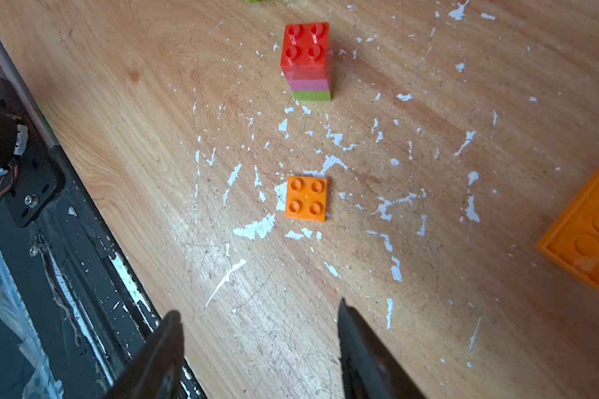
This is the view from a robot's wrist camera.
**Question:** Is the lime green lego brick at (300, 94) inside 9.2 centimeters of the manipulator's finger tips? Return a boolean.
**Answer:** False

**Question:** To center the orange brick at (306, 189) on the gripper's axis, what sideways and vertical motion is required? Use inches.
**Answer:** 1.4 inches right / 1.5 inches down.

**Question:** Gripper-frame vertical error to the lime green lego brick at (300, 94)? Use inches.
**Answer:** 0.8 inches up.

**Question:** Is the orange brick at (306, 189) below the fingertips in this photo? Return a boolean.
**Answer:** False.

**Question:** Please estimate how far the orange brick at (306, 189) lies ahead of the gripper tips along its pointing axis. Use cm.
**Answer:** Approx. 13.7 centimeters.

